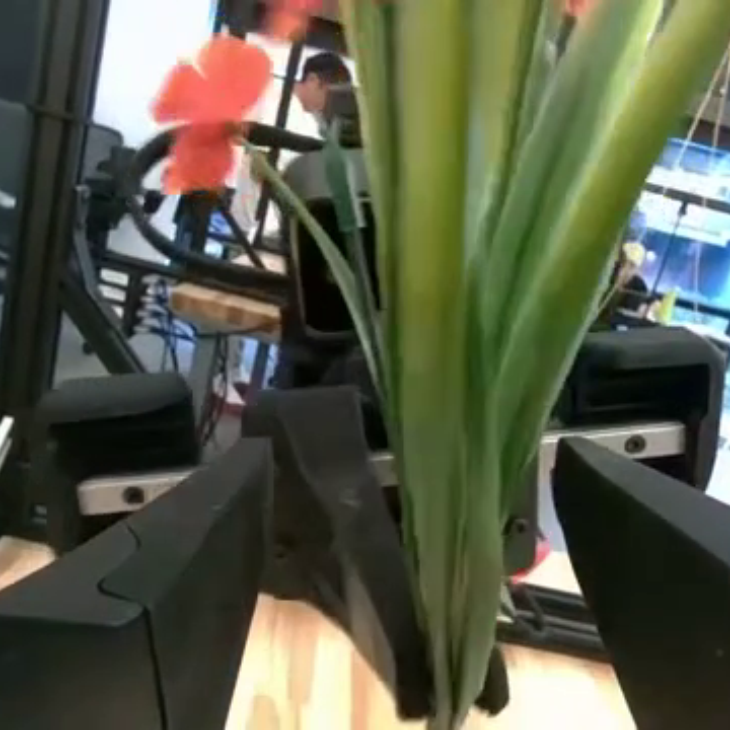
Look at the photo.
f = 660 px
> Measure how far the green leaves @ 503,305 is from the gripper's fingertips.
Approx. 3.0 cm.
